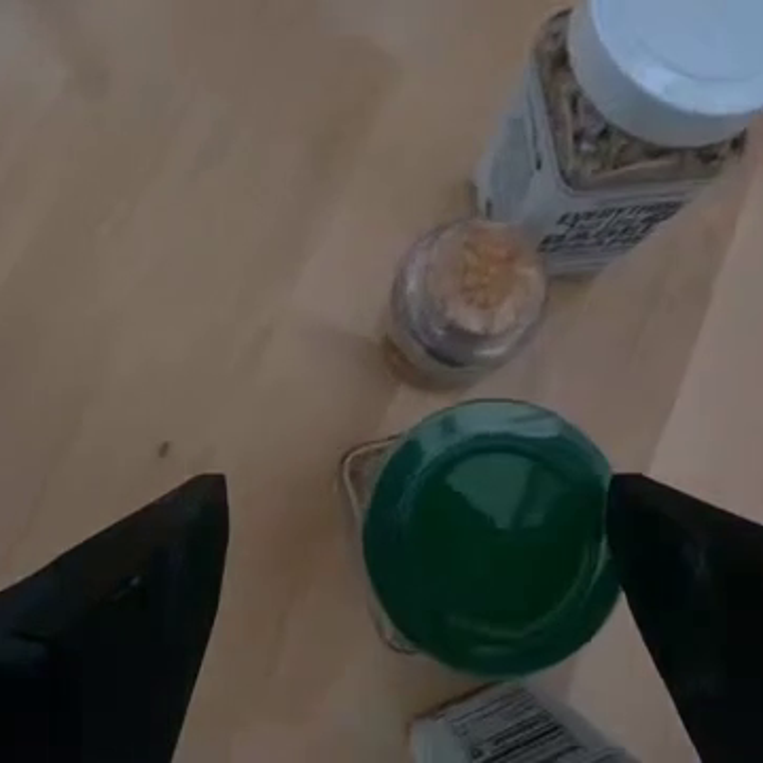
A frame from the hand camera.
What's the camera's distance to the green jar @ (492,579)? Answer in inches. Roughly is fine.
From where the picture was taken, the green jar @ (492,579) is about 4 in away.
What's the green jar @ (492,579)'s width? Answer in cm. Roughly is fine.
Width-wise, the green jar @ (492,579) comes in at 4 cm.
